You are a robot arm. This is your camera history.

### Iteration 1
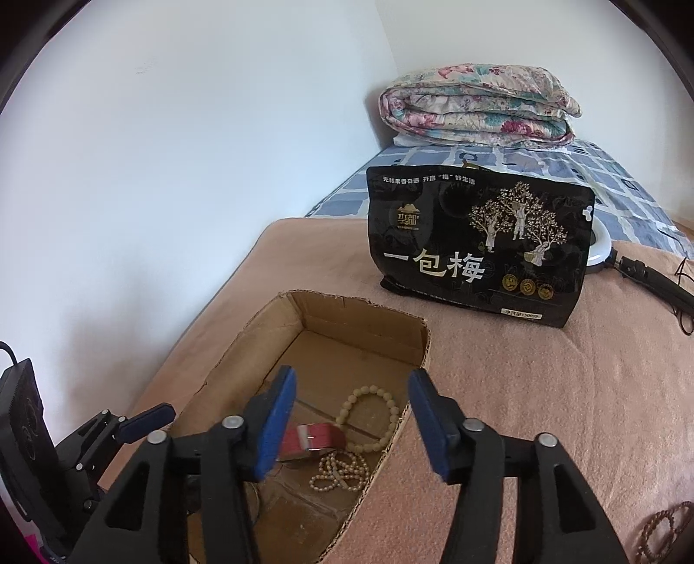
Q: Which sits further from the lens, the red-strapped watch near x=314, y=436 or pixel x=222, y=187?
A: Pixel x=222, y=187.

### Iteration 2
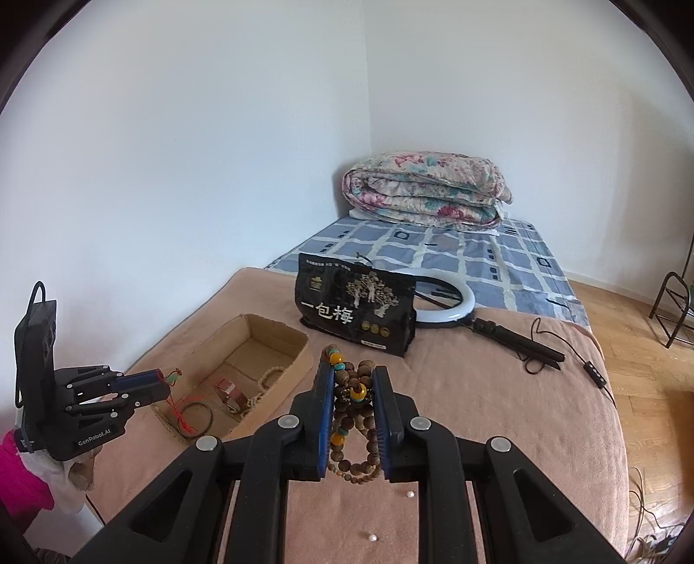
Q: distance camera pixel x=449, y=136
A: Approx. 48.2in.
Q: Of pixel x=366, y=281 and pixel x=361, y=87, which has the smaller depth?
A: Pixel x=366, y=281.
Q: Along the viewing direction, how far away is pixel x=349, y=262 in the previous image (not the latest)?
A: Approx. 15.8in.

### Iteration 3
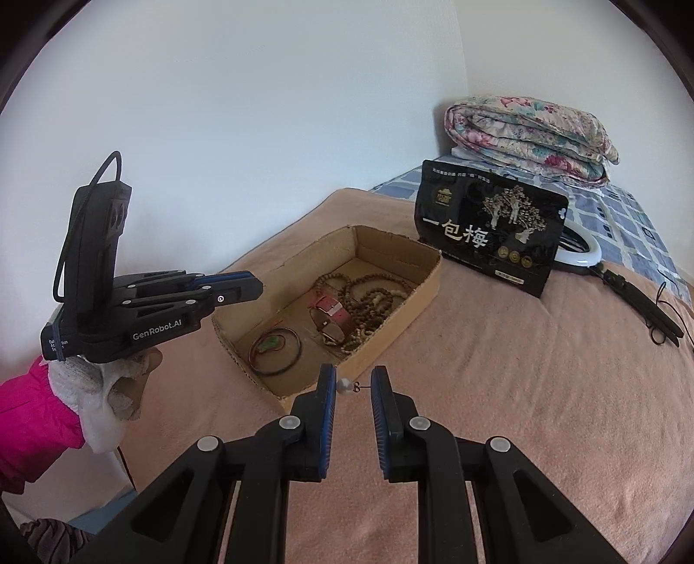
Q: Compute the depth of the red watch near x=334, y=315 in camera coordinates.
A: Approx. 11.0in.
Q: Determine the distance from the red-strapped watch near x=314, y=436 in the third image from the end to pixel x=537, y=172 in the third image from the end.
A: Approx. 30.9in.
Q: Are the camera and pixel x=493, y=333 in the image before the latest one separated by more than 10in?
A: Yes.
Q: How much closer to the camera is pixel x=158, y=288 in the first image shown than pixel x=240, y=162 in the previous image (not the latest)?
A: 11.6in.
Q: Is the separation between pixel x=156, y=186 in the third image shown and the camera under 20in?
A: Yes.
